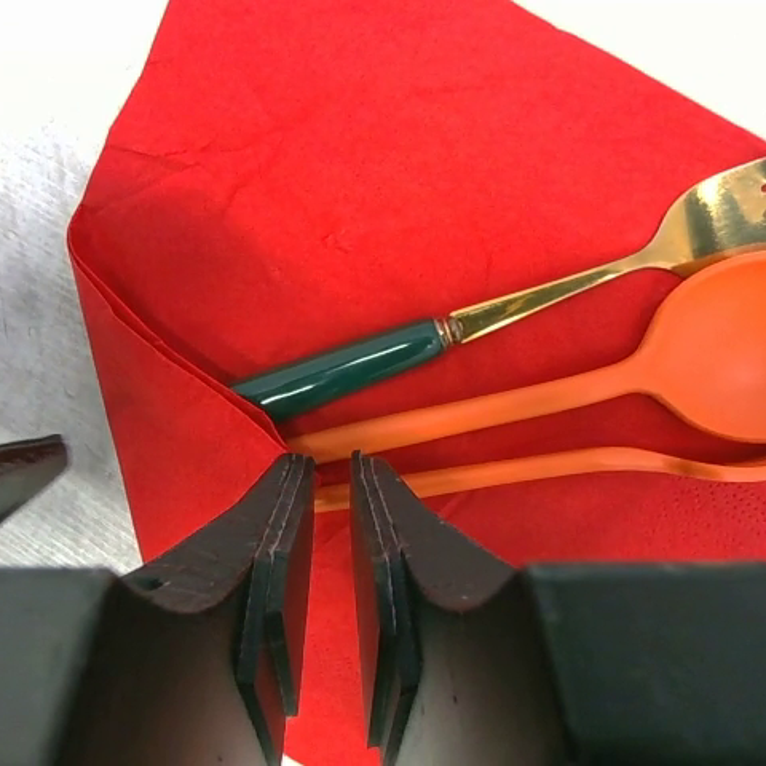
**How wide do my fingers need to spread to hold the teal handle at 291,390? A rough figure will do.**
0.01 m wide.

**Along whichever side is longest, how long is the teal handle at 291,390? A rough figure will do.**
Roughly 0.05 m.

**What's the depth of the teal handle at 291,390 in this frame? A rough figure will do.**
0.16 m.

**Tell me the distance from the viewpoint to the red napkin at 326,171. A rough figure will do.**
Around 0.15 m.

